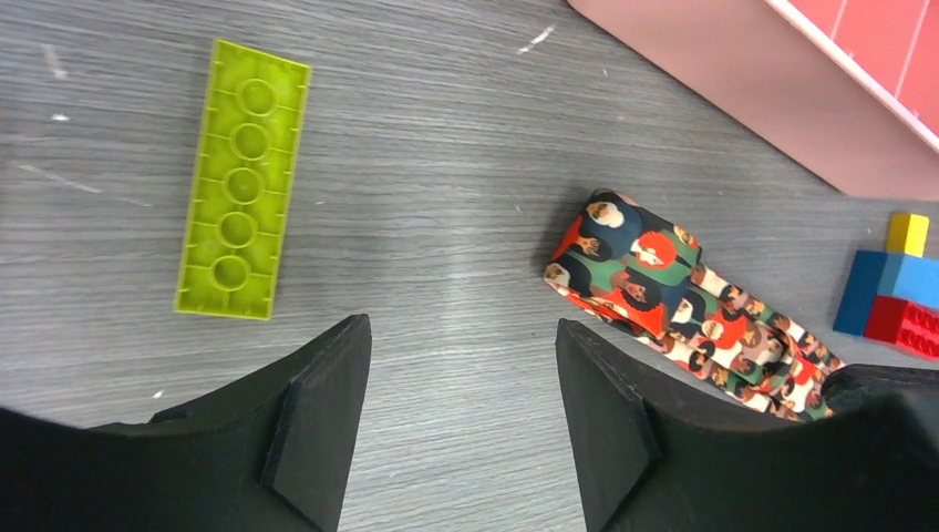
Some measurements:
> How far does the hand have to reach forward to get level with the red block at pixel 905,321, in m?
About 0.095 m.
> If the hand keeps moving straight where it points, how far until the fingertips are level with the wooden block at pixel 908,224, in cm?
About 17.2 cm.
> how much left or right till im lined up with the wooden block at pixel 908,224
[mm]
336 mm to the right.
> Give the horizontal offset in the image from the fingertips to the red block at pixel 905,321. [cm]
29.9 cm to the right.
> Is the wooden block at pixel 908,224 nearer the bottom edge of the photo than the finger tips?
No.
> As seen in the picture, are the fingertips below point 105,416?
No.
